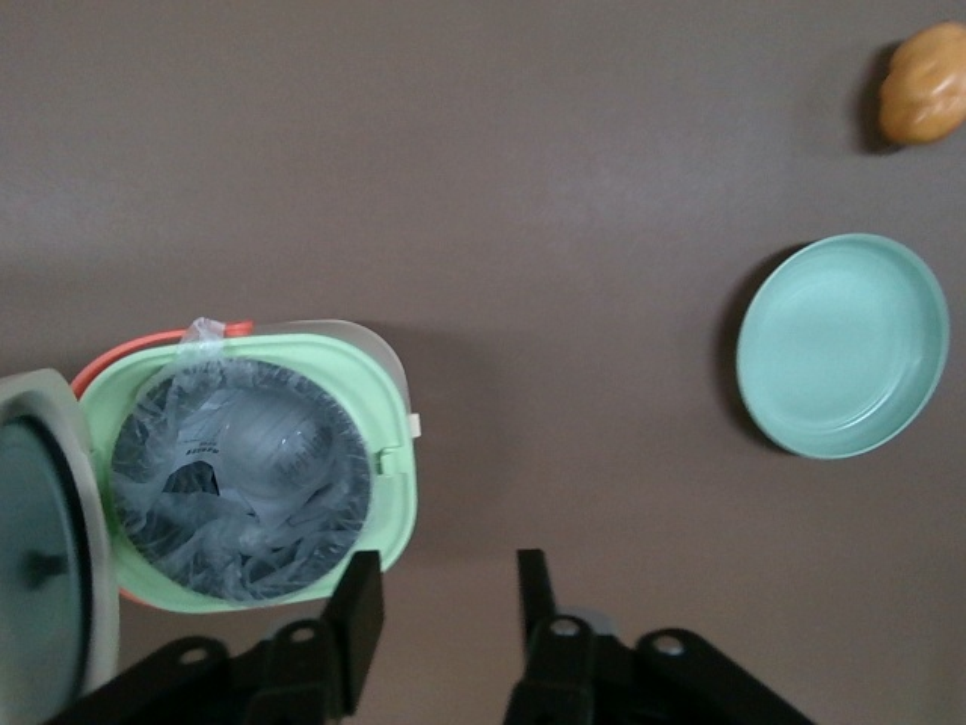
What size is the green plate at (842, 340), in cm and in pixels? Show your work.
Physical size ≈ 19.9 cm
Edges: (761, 427), (924, 264)
Size in the image = √((924 − 761)² + (427 − 264)²) = 231 px
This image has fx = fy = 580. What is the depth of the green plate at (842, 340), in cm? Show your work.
Depth = focal length × physical size ÷ size in the image = 580 × 19.9 ÷ 231 = 50.0 cm
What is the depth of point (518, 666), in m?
0.553
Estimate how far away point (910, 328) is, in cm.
52.1
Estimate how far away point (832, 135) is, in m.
0.500
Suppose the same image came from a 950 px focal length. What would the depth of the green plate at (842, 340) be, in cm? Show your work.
Depth = focal length × physical size ÷ size in the image = 950 × 19.9 ÷ 231 = 81.8 cm
